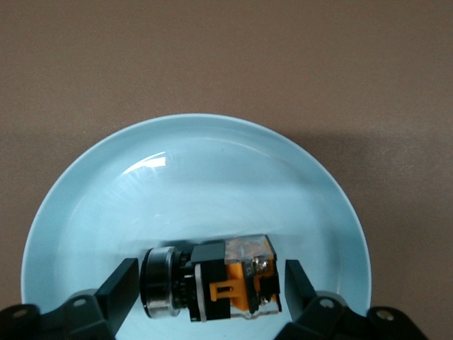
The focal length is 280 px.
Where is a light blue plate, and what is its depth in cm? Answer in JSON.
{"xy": [194, 177], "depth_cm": 15.3}
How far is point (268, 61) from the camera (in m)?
0.16
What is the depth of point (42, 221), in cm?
14.3
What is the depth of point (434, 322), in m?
0.17
